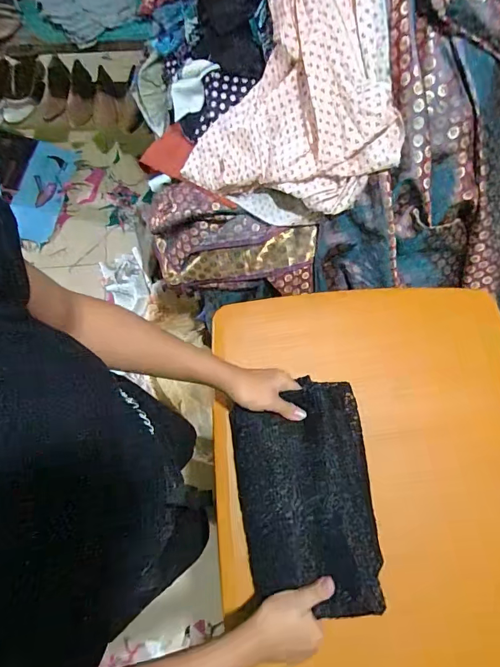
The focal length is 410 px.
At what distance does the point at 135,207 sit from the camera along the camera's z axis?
1.521m

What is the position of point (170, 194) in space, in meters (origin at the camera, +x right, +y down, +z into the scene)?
(-0.167, -0.289, 0.847)

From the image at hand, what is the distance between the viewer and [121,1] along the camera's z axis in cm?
91.6

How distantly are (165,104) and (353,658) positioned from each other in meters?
1.153

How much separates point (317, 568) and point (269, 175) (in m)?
0.591

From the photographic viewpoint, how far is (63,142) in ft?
5.301

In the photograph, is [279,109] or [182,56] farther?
[182,56]

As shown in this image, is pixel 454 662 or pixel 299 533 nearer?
pixel 299 533

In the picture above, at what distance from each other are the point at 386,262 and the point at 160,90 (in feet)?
2.173

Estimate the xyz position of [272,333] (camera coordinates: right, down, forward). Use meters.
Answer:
(0.038, 0.000, 0.687)

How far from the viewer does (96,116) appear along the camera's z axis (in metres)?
1.409

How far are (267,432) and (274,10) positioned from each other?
63.2 cm

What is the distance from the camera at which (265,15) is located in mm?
680

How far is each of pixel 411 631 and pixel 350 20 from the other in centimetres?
90.6

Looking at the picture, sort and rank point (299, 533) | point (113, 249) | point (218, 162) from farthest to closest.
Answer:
point (113, 249), point (218, 162), point (299, 533)

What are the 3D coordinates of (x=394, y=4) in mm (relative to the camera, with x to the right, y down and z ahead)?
(215, -491, 605)

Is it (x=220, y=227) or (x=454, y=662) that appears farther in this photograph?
(x=220, y=227)

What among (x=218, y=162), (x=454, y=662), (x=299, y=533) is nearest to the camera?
(x=299, y=533)

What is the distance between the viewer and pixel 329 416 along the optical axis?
51.1 centimetres

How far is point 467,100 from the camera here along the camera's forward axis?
0.611 meters

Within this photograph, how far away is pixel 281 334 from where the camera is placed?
2.256 ft

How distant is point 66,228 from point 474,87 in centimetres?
138.5

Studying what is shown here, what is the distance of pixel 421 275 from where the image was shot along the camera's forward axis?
81.1cm
